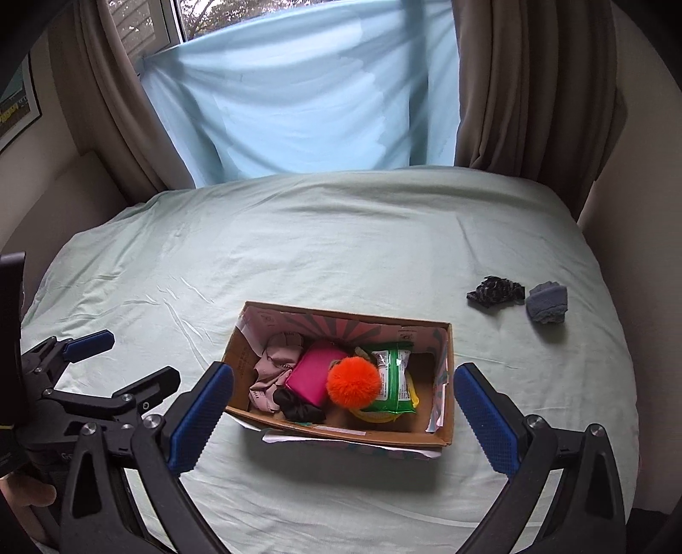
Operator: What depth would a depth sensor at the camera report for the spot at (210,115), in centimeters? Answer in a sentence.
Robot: I'd say 79.6 centimeters.
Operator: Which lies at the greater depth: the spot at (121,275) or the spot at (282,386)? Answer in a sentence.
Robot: The farther one is the spot at (121,275).
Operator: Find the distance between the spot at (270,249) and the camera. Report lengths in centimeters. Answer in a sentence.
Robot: It's roughly 59.2 centimeters from the lens.
